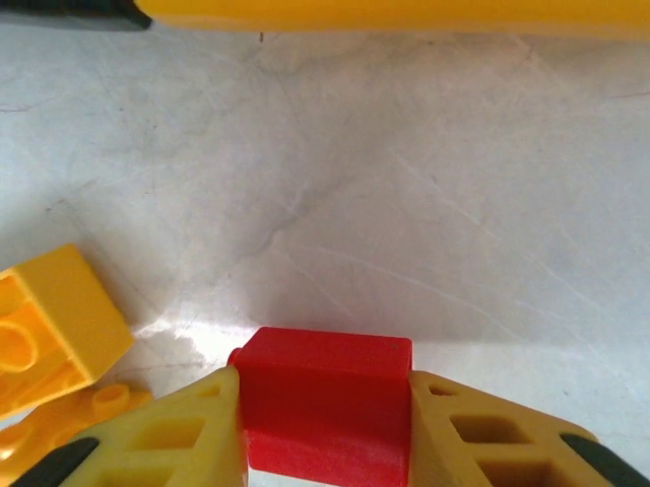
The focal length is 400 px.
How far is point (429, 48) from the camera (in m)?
0.087
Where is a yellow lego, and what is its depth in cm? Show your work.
Pixel: (64, 334)
Endpoints: (20, 265), (71, 390)
Apparent size = sqrt((71 - 20)^2 + (390 - 265)^2) = 135 px
True size ≈ 3.1 cm
Distance = focal length * true size / apparent size = 400 * 3.1 / 135 = 9.2 cm
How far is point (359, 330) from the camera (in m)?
0.108
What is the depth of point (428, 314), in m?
0.105
